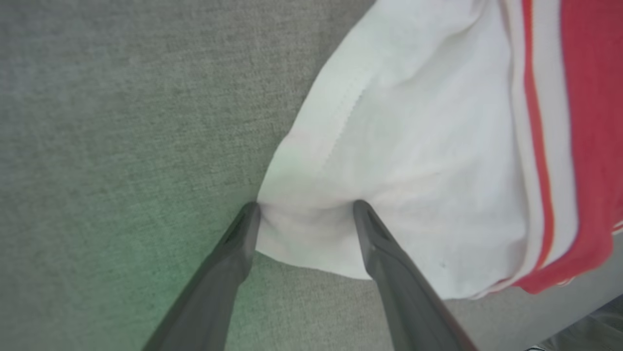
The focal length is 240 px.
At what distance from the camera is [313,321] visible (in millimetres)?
106

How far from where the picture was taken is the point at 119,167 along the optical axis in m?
0.076

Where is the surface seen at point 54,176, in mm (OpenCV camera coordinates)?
(-82, 3, 73)

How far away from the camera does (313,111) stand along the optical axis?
8.3 cm

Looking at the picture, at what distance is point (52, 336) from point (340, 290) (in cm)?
11.5

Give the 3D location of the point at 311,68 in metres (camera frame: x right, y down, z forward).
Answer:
(0.001, -0.034, 0.081)

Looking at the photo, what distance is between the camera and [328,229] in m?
0.096

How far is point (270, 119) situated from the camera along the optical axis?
0.082 metres

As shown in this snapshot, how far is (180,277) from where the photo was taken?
0.288ft

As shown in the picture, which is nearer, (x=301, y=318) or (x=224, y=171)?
(x=224, y=171)

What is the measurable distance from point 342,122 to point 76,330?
128 millimetres

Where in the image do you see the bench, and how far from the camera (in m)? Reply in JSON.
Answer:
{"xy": [97, 146], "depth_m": 0.073}

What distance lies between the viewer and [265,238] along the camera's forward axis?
92 millimetres

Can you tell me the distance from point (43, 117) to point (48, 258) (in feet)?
0.157

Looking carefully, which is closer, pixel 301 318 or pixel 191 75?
pixel 191 75

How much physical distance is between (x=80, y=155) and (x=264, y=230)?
0.065 meters

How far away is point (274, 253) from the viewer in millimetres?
94
